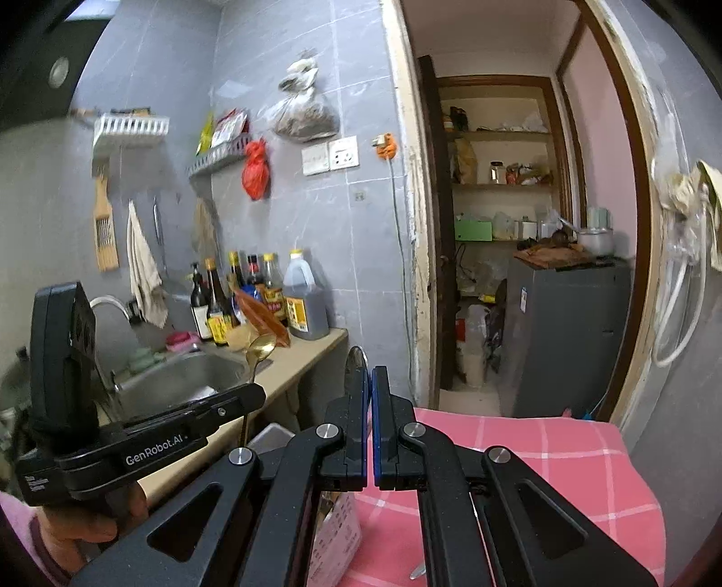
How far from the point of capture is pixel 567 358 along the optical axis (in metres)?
0.909

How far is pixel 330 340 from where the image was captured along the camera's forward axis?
2.527ft

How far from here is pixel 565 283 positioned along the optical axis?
2.765 feet

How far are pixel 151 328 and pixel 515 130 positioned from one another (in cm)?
222.7

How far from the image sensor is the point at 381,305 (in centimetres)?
76.5

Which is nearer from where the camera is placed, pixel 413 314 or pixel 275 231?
pixel 413 314

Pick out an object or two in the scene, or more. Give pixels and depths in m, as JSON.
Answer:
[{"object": "grey fridge", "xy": [569, 334], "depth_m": 0.883}]

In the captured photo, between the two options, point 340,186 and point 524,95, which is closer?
point 340,186

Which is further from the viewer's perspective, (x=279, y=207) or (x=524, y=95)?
(x=524, y=95)

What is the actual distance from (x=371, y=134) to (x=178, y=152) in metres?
0.694

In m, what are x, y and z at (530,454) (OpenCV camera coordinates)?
(0.230, 0.206, 0.289)

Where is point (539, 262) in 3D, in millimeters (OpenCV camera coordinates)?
(692, -162, 921)

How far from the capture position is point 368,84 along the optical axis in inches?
22.65

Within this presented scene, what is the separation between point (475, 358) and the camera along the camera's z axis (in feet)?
5.185

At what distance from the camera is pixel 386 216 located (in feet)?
2.243

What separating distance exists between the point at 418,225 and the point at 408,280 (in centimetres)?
14.4

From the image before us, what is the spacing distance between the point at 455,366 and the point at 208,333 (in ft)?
4.650

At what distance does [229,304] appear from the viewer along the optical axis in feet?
2.541
